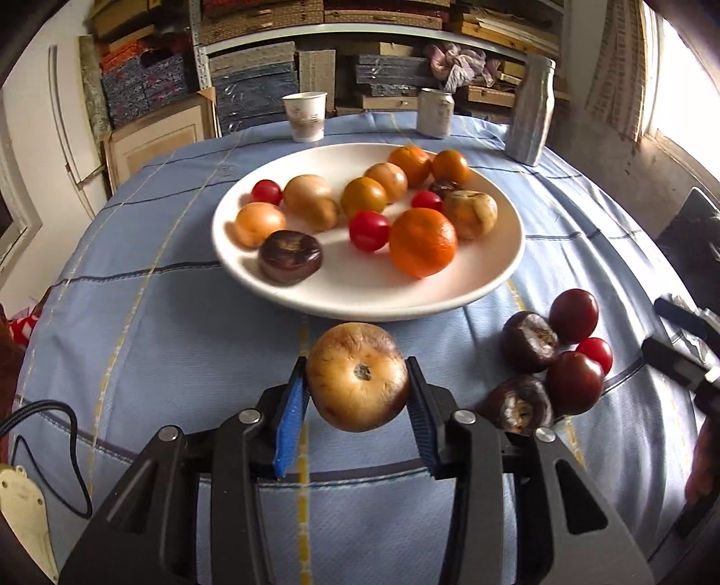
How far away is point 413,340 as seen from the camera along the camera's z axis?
0.539 feet

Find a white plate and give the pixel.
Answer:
(369,301)

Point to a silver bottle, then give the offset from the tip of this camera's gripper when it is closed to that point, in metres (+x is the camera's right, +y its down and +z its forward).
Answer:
(530,112), offset (0.289, -0.339, 0.181)

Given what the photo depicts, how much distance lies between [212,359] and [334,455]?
0.313 ft

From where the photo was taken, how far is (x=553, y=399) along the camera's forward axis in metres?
0.117

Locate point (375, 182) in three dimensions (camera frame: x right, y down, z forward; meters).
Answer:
(0.015, -0.091, 0.208)

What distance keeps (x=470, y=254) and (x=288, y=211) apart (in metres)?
0.159

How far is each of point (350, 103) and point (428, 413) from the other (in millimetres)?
1423

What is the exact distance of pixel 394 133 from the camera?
43.4 cm

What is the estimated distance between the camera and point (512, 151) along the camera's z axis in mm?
380

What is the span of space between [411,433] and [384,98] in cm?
133.6

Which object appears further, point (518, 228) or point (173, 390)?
point (518, 228)

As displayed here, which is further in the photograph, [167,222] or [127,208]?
[127,208]

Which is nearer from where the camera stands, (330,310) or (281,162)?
(330,310)

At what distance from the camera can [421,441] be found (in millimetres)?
83

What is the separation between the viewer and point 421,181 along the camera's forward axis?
258 millimetres

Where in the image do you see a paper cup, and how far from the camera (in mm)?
[304, 116], 367 mm

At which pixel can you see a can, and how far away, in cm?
(435, 112), 38.3 cm

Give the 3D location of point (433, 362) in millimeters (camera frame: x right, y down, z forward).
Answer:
(45, 38, 154)

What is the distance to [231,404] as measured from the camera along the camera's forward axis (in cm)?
13.8

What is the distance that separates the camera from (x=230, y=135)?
1.512 ft

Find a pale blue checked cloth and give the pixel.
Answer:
(171,324)
